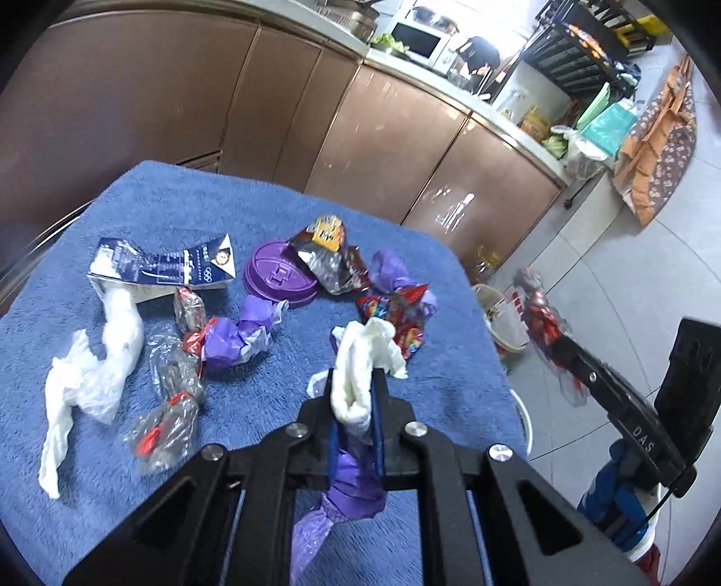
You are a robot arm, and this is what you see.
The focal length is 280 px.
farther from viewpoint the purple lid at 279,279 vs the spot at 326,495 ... The purple lid at 279,279
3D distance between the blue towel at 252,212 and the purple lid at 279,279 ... 137 mm
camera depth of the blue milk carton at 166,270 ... 182 mm
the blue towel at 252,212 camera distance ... 329 mm
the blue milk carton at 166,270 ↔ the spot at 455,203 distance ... 1030 mm
